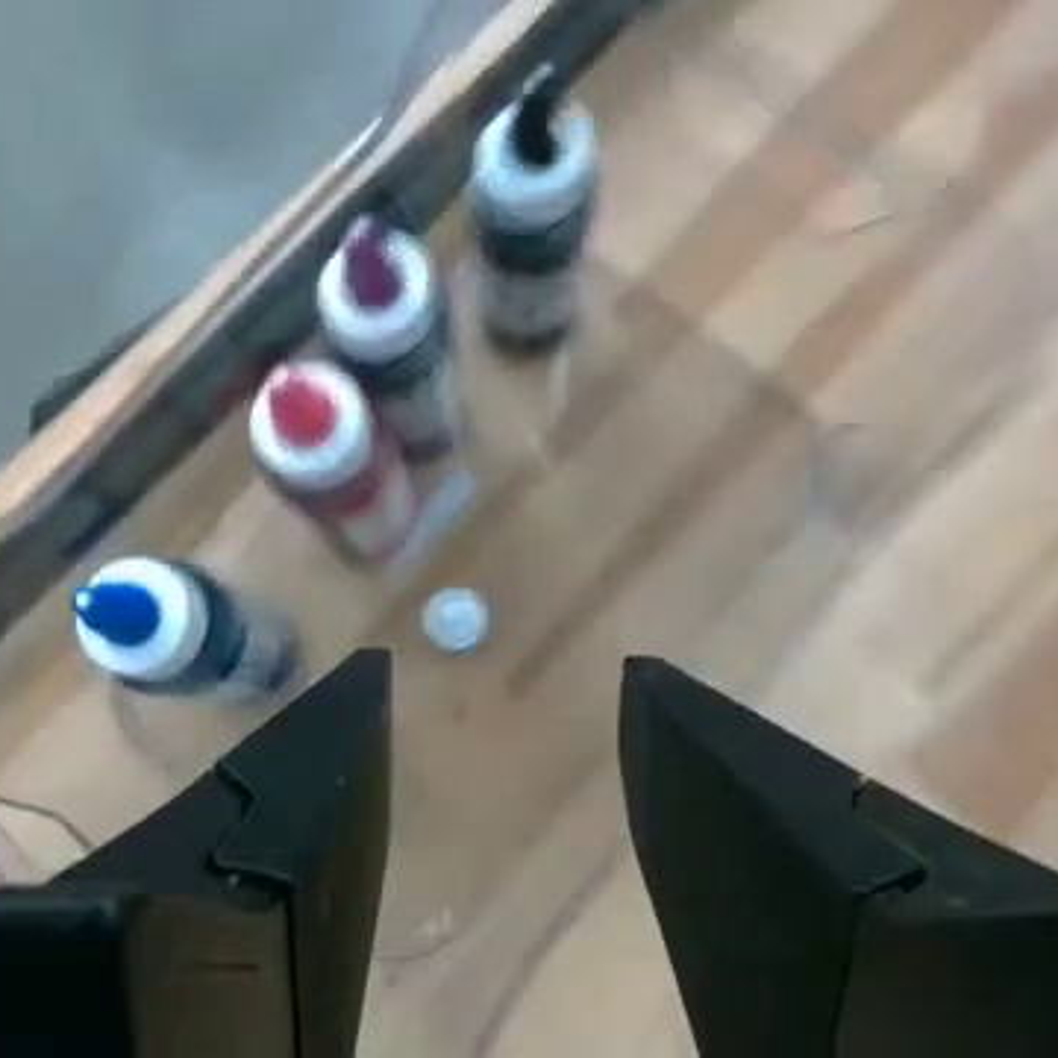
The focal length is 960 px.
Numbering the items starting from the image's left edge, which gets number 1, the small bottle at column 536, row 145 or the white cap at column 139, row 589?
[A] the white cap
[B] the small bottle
[A] the white cap
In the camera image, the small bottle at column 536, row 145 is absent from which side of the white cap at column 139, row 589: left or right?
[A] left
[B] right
[A] left
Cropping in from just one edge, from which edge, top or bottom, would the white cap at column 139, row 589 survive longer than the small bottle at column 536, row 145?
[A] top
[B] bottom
[A] top
